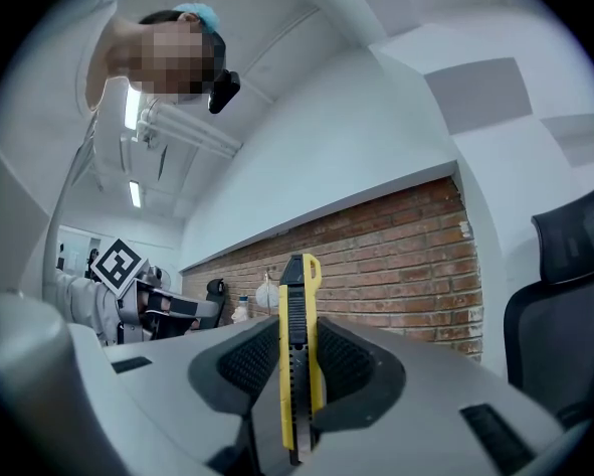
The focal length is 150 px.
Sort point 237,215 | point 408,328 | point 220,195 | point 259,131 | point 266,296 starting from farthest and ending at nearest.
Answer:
point 220,195
point 259,131
point 237,215
point 266,296
point 408,328

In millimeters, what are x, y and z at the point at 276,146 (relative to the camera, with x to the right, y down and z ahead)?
(-164, -736, 1116)

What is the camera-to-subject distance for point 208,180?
9.002 feet

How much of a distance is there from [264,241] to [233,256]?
55.4 centimetres

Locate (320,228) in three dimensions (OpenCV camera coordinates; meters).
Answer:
(0.129, -0.051, 0.839)

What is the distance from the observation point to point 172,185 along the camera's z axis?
273.8 centimetres

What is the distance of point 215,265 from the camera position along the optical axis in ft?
6.104

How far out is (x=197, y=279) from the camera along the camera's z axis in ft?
8.137

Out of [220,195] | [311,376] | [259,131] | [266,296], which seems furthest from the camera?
[220,195]

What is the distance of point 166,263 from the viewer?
143.41 inches

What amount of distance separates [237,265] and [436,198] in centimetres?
154.1

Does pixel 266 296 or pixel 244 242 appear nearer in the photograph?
pixel 266 296

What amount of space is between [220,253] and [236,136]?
170.0cm

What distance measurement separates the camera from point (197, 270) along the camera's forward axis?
2.573 m

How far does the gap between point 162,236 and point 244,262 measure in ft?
13.772

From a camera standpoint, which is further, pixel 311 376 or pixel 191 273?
pixel 191 273

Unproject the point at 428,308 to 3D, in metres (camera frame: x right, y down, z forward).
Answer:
(0.483, 0.256, 0.416)

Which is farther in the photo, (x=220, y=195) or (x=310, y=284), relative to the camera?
(x=220, y=195)

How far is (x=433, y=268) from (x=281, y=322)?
0.620m

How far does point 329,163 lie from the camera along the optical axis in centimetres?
70.8

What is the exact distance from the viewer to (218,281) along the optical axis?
1.419m

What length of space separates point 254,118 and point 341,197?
1928mm

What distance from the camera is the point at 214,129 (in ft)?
5.105
